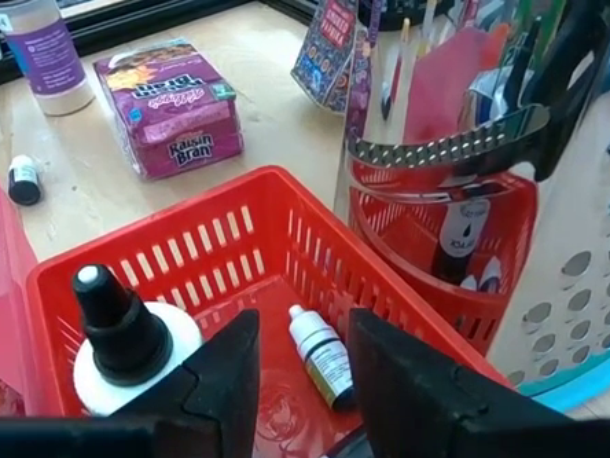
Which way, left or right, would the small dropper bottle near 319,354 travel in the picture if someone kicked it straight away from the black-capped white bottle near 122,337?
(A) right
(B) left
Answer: A
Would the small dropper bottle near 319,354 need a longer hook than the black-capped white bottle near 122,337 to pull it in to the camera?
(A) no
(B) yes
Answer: B
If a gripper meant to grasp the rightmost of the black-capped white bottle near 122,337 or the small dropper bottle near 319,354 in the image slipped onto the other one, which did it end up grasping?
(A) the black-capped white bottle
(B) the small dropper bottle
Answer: A
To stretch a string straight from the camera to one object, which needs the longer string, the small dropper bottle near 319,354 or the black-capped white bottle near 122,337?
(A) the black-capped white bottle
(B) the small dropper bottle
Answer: B
